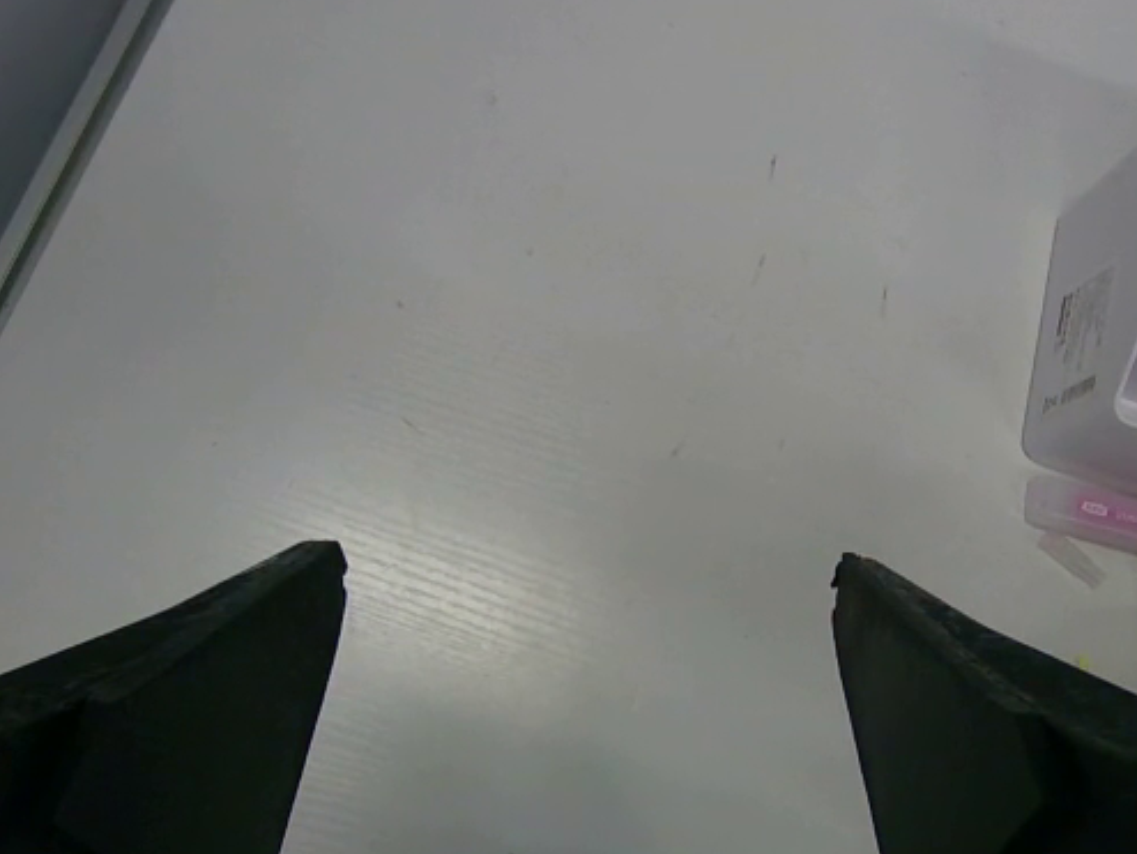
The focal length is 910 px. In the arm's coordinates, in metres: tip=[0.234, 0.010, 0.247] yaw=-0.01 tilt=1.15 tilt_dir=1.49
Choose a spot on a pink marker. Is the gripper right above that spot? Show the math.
Pink marker: at (1066, 507)
Spot straight below the gripper: (510, 655)
Gap right in the picture ≈ 0.253 m
Gap up in the picture ≈ 0.072 m
Picture right, in the arm's axes = (cos(yaw), sin(yaw)) = (cos(-0.01), sin(-0.01)) = (1.000, -0.010)
Picture up, in the arm's axes = (-sin(yaw), cos(yaw)) = (0.010, 1.000)
Move = gap right × picture right + gap up × picture up = 0.253 × (1.000, -0.010) + 0.072 × (0.010, 1.000) = (0.254, 0.069) m
Goal = tip + move = (0.234, 0.010) + (0.254, 0.069) = (0.488, 0.079) m
Distance to move = √(0.254² + 0.069²) = 0.263 m
Lined up (within 0.02 m)? 0.263 ≥ 0.02, so no
